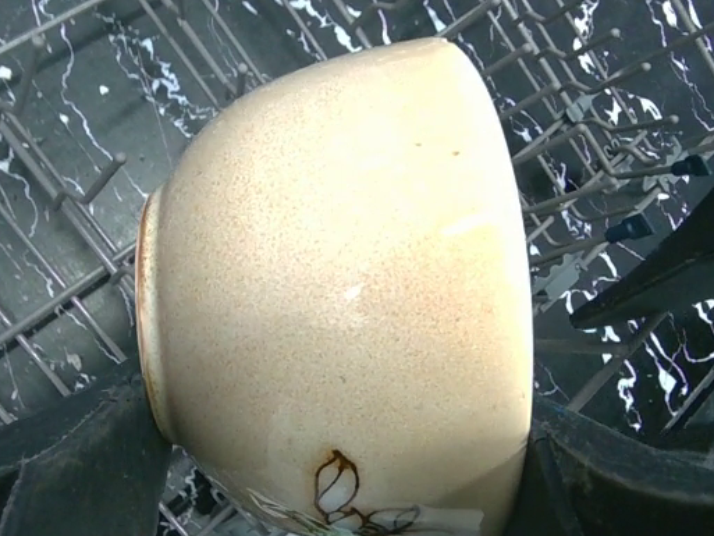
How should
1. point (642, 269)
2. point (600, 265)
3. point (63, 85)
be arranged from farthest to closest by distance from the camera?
point (600, 265) > point (63, 85) > point (642, 269)

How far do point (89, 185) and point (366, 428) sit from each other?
27.2 cm

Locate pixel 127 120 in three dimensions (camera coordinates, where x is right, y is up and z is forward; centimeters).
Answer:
(-12.6, 8.1, 32.5)

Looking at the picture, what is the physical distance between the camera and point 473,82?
10.4 cm

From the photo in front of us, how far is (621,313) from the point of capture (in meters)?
0.24

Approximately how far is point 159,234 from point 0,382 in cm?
23.7

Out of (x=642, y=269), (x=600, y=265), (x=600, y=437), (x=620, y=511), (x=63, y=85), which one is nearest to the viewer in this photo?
(x=620, y=511)

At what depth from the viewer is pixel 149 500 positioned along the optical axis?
4.84 inches

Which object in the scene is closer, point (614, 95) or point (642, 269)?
point (642, 269)

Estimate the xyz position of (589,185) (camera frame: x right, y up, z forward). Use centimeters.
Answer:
(16.9, 6.0, 45.0)

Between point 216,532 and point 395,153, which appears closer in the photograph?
point 395,153

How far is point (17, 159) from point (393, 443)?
0.29 meters

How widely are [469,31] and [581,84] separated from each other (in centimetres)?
9.7

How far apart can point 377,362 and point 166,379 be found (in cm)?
4.0

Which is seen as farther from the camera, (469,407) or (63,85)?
(63,85)

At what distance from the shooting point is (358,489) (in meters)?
0.10

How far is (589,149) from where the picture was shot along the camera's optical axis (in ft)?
1.51

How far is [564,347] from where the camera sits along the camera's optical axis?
0.43 metres

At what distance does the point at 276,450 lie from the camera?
97 mm

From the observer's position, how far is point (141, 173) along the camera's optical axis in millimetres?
326

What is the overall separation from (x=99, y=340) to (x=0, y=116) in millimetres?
125

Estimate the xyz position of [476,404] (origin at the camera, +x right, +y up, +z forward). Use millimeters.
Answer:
(18, -21, 93)

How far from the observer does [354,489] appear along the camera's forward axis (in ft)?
0.32
